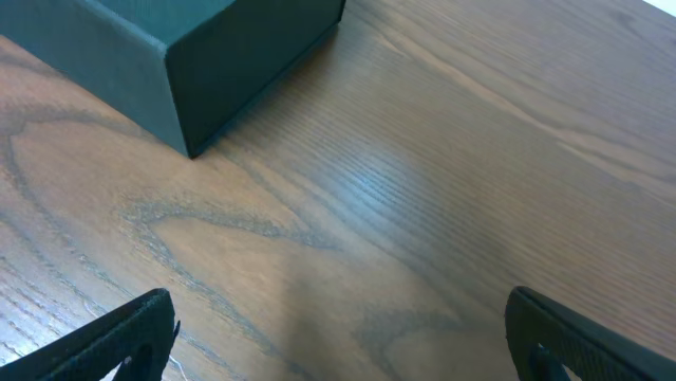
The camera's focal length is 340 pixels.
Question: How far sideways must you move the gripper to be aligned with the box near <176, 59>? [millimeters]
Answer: left 68 millimeters

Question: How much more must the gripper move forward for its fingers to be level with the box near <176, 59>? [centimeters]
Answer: approximately 8.3 centimeters

